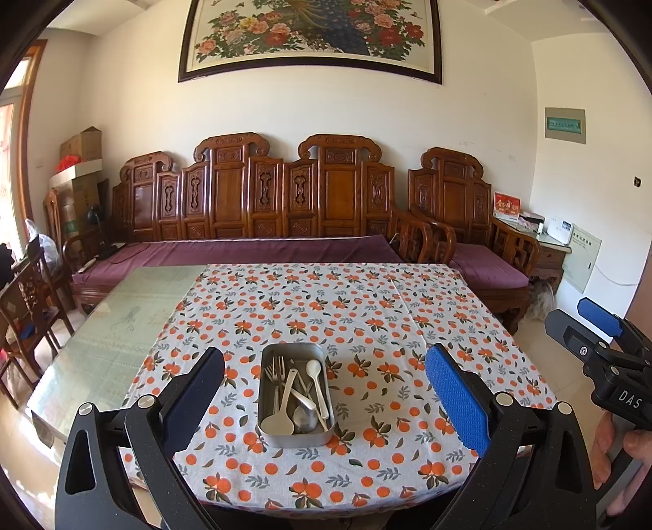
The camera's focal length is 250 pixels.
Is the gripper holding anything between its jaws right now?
No, nothing

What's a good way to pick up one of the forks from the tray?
By the handle, away from the prongs

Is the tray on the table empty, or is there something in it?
It has several utensils lying in it.

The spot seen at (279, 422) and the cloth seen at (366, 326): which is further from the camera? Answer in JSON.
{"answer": "cloth"}

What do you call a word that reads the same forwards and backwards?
A palindrome

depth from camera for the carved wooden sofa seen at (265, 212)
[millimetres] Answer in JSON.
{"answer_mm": 1503}

